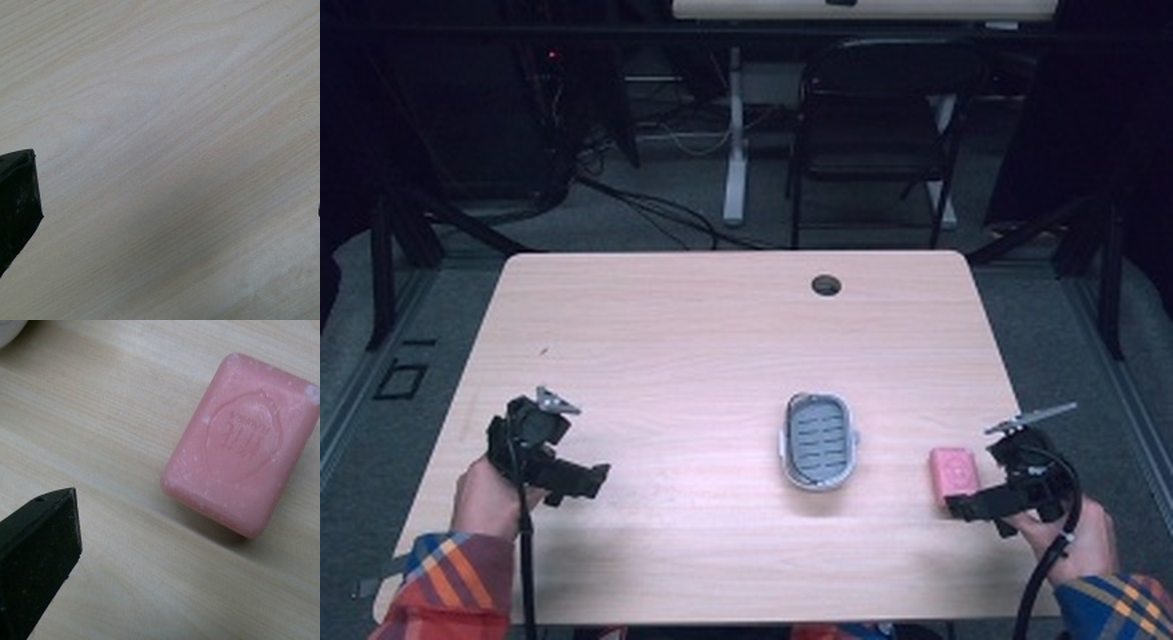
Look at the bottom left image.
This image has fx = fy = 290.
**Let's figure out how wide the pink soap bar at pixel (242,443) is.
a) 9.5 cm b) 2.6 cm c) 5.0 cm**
c

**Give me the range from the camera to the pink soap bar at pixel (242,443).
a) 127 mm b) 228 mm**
a

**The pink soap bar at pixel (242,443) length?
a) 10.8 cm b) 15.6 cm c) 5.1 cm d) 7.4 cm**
d

